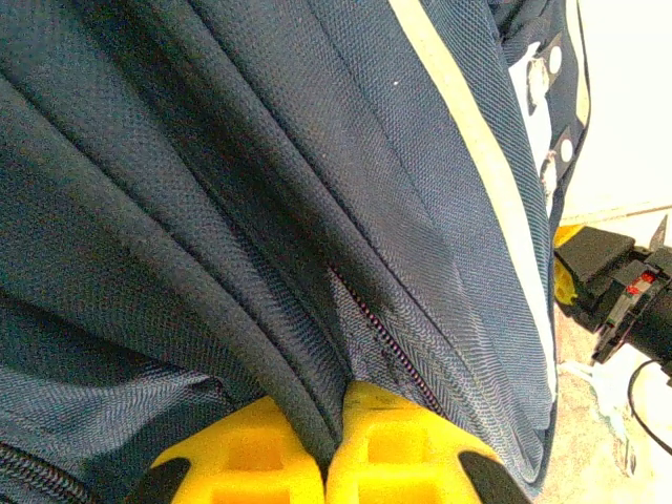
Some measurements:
> Which sits further from the lens, pixel column 663, row 358 or pixel column 217, row 436? Answer in a sentence.
Pixel column 663, row 358 is deeper.
> Work out how far pixel column 634, row 74 is from pixel column 632, row 271. No need to be exact. Tell me briefly.
Close to 31cm.
> distance camera pixel column 634, row 74
No need to be exact. Answer in a sentence.
I'd say 46cm.
